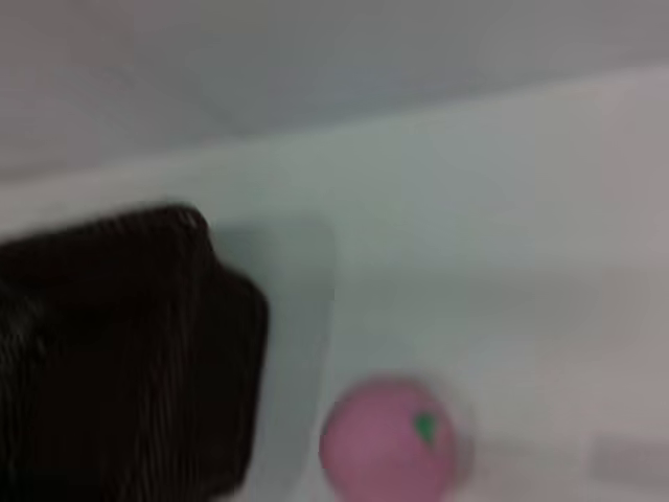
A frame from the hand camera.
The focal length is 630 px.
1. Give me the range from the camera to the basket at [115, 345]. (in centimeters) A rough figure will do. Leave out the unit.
56
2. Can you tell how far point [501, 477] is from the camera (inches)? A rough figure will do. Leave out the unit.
14
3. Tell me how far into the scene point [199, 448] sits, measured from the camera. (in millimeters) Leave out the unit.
399
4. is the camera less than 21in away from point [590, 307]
yep
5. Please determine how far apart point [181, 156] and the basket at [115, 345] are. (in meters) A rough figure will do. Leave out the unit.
0.20
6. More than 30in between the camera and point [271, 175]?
nope
